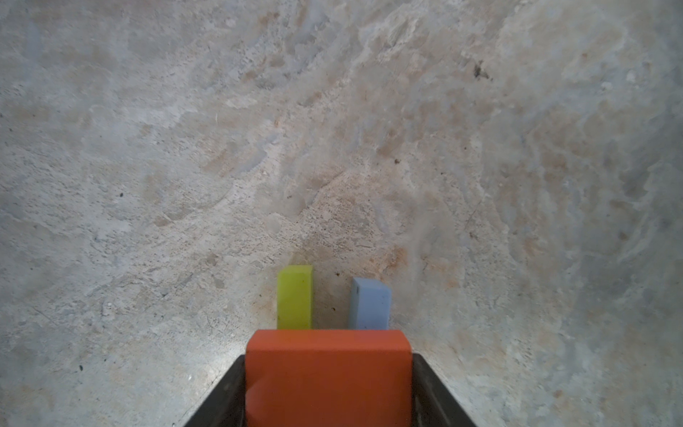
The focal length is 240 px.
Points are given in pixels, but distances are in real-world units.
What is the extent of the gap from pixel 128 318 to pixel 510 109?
0.806ft

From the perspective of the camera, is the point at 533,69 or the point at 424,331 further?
the point at 533,69

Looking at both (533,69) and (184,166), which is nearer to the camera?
(184,166)

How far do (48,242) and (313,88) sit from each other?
16.9 cm

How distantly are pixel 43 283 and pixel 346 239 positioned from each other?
17.0 cm

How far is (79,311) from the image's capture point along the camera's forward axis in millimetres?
123

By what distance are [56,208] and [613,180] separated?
0.321m

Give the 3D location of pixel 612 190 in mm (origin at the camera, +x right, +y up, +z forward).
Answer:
(159, 12, 152)

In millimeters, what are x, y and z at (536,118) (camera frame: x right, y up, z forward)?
(115, 52, 153)

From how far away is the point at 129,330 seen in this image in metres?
0.124

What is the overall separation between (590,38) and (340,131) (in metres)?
0.159

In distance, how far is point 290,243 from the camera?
136 millimetres

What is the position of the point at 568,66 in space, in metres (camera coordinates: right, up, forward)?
(0.135, 0.081, 0.158)

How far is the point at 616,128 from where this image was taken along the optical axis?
0.156 m

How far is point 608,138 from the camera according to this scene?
0.509 ft

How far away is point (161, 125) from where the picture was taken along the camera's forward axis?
13.7 cm

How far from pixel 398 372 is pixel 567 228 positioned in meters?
0.138

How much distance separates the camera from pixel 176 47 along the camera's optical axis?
0.466ft

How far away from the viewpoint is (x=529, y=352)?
0.139 m

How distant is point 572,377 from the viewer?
0.458ft
